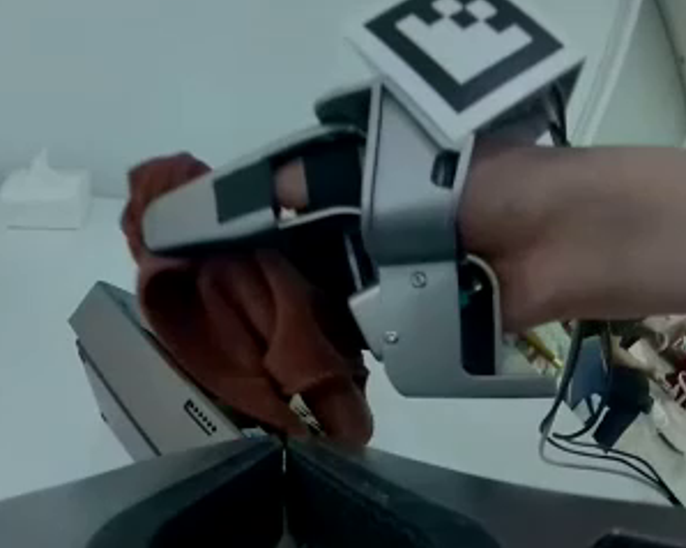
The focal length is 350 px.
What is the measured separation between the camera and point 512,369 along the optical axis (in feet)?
0.453

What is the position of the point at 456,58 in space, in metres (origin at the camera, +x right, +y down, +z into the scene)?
(0.045, -0.080, 0.120)

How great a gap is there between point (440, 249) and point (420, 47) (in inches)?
3.06

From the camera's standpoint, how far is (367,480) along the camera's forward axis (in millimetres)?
65

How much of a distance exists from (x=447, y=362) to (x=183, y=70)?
0.546 metres

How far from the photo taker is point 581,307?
142 millimetres

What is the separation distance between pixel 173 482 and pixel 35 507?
0.025 m

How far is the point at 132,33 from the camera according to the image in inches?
14.99

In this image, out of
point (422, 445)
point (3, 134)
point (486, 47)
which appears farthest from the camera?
point (3, 134)

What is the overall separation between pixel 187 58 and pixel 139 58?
0.242 feet

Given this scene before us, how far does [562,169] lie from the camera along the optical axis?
0.427 ft

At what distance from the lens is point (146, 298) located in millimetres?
137

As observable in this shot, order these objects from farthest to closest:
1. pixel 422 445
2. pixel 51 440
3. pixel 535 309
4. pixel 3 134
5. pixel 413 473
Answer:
pixel 3 134 → pixel 422 445 → pixel 51 440 → pixel 535 309 → pixel 413 473

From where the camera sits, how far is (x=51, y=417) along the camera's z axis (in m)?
0.179

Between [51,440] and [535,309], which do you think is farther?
[51,440]

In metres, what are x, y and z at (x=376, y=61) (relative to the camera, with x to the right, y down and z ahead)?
(0.015, -0.080, 0.121)

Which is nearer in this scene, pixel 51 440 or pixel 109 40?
pixel 51 440

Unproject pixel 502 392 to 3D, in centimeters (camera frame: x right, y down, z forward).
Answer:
(6.5, 4.7, 13.5)

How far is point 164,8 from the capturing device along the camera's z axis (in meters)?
0.385

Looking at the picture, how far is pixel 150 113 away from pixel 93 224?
0.693ft

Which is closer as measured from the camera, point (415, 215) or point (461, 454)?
point (415, 215)

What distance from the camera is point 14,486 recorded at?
0.134 meters

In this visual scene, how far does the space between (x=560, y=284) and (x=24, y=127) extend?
0.639 metres
